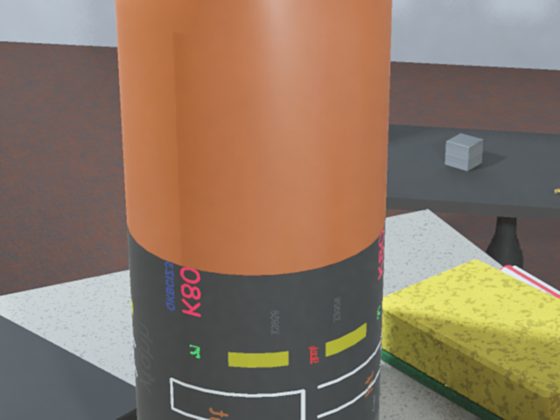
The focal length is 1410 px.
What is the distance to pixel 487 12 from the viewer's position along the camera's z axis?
3.369 m

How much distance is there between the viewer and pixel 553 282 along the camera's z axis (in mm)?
2410

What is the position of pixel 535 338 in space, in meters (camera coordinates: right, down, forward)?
(0.118, 0.059, 0.648)

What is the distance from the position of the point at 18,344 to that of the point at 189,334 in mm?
209

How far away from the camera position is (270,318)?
447 mm

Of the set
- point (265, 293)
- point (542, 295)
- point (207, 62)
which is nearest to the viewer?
point (207, 62)

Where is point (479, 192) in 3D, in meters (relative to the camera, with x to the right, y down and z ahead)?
(0.277, -0.025, 1.954)

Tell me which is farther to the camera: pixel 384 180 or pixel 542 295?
pixel 542 295

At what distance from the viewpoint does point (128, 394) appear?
605 millimetres

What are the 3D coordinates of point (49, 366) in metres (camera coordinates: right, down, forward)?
(-0.103, 0.070, 0.626)

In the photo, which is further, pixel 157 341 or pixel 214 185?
pixel 157 341

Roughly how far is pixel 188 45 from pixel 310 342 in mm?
107

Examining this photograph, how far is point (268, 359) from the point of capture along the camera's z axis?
45.3 centimetres

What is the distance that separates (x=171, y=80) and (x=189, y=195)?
0.037 m

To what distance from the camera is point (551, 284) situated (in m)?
2.401

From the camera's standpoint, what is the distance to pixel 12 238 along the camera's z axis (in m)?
2.569

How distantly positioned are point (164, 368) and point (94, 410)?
13.4cm

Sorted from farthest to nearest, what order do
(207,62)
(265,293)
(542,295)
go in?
(542,295) > (265,293) > (207,62)

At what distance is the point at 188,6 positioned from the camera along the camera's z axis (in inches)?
16.22

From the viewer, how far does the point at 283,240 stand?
1.432 feet

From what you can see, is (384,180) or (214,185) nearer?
(214,185)

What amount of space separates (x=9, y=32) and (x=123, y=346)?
9.855 feet

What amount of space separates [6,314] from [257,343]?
315mm
